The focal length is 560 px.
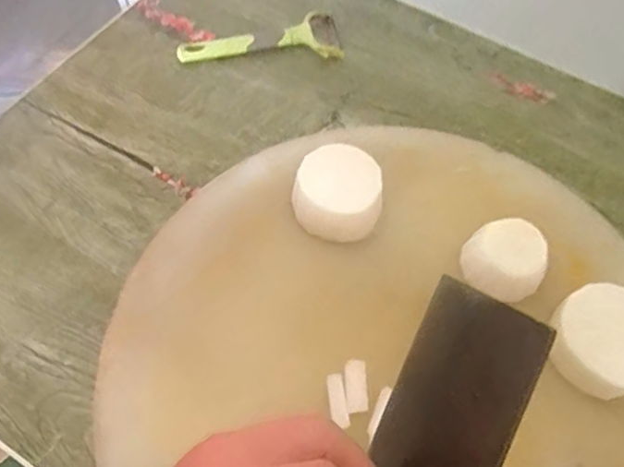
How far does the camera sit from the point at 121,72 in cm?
55.2

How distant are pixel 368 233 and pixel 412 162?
7.7 cm

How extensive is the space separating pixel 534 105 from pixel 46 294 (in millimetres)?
466

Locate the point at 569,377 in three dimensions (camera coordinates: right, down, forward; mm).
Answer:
(172, 96, 365)

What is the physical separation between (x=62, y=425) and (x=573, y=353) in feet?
1.16

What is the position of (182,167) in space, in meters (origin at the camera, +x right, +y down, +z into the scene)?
(-0.114, -0.059, 0.499)

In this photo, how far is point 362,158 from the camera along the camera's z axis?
0.43 m

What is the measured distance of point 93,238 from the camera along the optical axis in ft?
1.53

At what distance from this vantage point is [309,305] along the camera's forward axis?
1.354 ft

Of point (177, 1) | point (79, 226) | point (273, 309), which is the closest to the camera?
point (273, 309)

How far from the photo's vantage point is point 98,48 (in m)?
0.57

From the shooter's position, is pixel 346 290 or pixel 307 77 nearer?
pixel 346 290

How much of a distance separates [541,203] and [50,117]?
445 mm

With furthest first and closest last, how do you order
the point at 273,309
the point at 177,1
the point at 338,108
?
the point at 177,1, the point at 338,108, the point at 273,309

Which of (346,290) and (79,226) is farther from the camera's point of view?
(79,226)

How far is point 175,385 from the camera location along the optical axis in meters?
0.39

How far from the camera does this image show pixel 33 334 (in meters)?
0.43

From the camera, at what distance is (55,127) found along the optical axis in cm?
52.1

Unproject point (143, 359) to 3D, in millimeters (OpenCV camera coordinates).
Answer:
(-117, 88, 392)

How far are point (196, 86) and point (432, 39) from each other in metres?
0.25

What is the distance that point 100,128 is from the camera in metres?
0.52

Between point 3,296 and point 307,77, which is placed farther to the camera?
point 307,77

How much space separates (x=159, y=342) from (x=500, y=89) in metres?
0.39
